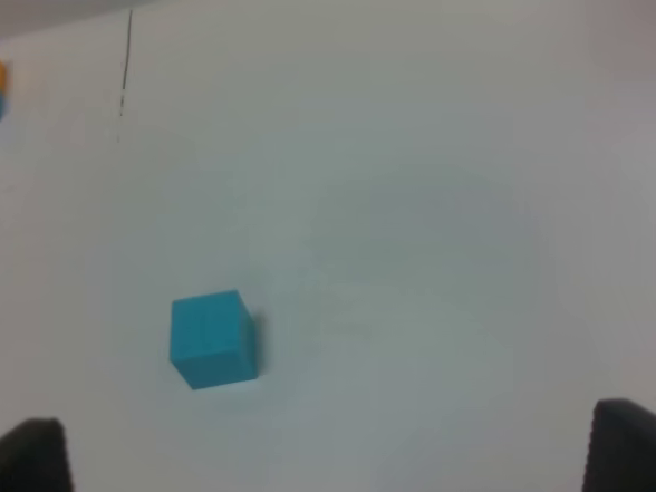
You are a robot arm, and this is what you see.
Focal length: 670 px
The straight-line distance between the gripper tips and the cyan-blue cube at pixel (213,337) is 27.6 cm.
